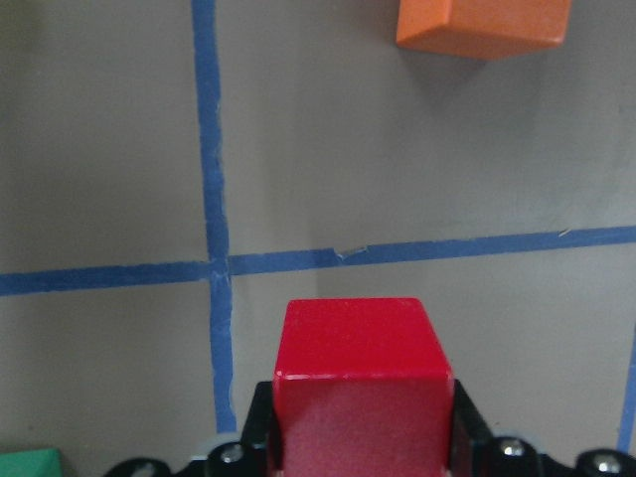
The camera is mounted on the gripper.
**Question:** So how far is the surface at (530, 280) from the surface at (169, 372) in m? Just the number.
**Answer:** 0.191

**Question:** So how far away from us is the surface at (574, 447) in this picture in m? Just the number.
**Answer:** 0.283

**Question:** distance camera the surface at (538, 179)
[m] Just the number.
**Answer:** 0.233

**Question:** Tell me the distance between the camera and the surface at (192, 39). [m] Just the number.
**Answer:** 0.186

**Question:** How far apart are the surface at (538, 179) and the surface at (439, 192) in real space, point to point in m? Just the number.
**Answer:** 0.053

